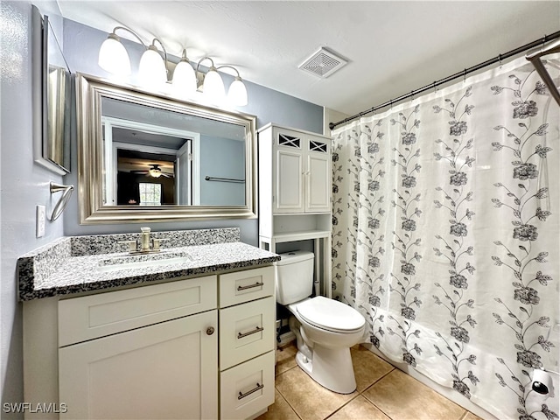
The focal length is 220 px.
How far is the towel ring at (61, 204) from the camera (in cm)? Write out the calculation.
Edges: (53, 182), (53, 221)
Actual size ~ 16.7 cm
Size in the image = 221 - 182 = 39 px
Distance from the camera = focal length * actual size / size in the image = 220 * 16.7 / 39 = 94.2 cm
